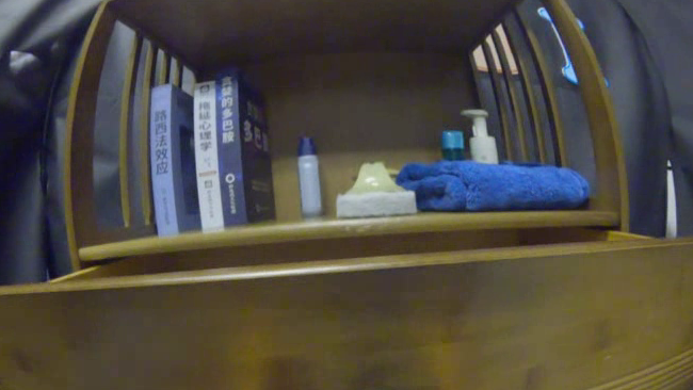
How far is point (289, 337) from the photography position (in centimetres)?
12.5

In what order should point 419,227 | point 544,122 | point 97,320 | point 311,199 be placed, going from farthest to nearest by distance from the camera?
point 311,199 → point 544,122 → point 419,227 → point 97,320

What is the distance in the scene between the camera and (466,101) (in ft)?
2.075

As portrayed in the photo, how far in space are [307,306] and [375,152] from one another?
513mm

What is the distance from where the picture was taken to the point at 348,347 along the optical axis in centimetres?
12.5

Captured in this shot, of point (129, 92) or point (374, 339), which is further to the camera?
point (129, 92)

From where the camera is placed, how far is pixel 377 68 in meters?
0.637

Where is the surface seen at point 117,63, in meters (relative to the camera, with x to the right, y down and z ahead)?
(-0.491, -0.383, 0.604)

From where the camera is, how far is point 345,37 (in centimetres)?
57.4

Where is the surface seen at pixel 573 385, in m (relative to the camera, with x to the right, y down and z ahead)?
(0.122, 0.104, 0.128)

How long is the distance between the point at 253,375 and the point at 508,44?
23.01 inches

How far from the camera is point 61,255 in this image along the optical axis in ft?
1.618

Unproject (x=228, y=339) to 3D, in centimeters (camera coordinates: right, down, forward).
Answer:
(-4.9, 6.5, 12.4)

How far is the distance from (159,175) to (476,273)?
43.2 centimetres

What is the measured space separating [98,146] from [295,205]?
442mm

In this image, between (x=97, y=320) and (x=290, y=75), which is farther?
(x=290, y=75)

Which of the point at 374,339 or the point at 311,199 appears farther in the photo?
the point at 311,199

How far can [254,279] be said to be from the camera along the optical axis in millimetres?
126

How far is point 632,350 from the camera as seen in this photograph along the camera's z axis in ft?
0.431

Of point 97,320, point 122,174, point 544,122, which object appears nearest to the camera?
point 97,320

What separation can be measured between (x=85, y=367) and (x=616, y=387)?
0.300 meters

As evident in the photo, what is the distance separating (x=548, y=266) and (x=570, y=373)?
0.232 feet

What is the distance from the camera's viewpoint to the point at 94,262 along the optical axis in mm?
268
